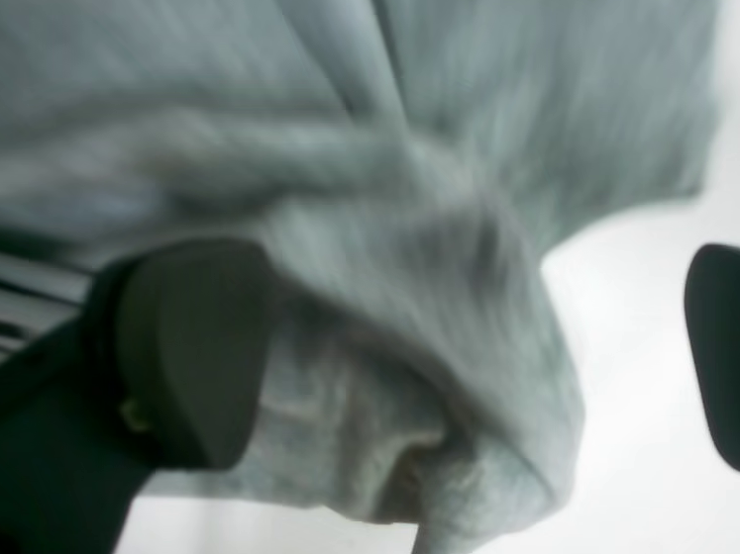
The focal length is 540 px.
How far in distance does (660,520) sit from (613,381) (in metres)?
0.071

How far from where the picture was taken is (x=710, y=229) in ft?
0.603

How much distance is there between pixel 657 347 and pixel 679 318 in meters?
0.014

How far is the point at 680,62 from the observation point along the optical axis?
0.553ft

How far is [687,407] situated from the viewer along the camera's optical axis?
198 mm

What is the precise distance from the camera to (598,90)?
0.166 m

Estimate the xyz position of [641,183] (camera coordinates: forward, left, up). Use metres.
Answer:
(0.178, -0.094, 0.033)

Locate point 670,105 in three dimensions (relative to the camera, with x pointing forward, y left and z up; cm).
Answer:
(17.1, -10.1, 5.9)

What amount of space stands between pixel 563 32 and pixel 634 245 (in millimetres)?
76

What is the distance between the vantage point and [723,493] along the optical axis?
0.206 metres

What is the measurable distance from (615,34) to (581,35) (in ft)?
0.039

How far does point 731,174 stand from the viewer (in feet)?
0.589

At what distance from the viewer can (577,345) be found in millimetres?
191

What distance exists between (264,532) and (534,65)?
0.182 m

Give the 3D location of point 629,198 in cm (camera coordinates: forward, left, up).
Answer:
(17.9, -9.1, 2.8)

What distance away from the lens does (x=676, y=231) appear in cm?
18.4

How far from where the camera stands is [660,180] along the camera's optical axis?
178mm
